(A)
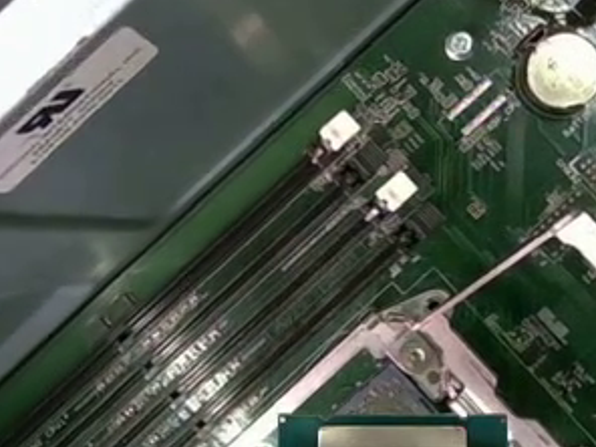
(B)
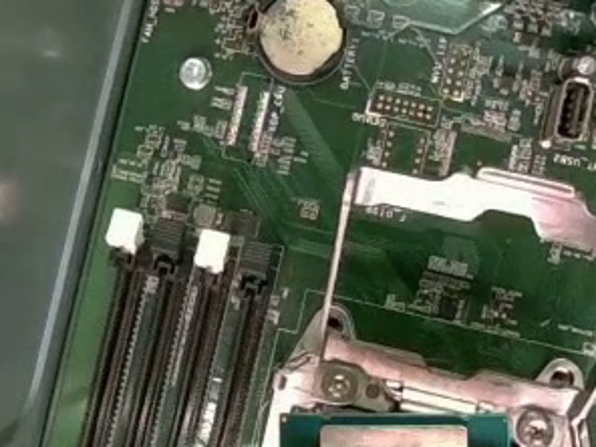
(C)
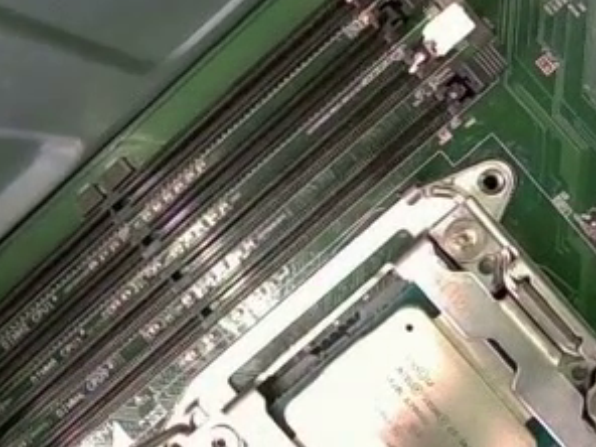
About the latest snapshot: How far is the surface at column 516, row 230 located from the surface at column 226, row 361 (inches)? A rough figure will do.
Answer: 3 inches
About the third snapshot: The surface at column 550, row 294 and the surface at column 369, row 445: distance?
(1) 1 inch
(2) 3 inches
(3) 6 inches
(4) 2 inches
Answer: (4) 2 inches
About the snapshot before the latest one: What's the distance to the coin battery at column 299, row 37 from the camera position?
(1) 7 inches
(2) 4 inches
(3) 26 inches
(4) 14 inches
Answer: (1) 7 inches
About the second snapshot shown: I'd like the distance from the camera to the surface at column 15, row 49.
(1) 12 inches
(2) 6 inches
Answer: (2) 6 inches
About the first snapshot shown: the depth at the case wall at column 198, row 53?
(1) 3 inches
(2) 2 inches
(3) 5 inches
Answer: (3) 5 inches
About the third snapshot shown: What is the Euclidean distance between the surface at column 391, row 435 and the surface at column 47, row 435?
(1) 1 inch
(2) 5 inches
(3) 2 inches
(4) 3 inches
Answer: (4) 3 inches
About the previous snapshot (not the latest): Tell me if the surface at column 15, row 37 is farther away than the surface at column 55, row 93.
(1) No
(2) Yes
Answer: (1) No
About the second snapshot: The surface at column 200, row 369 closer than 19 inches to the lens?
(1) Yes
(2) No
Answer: (1) Yes
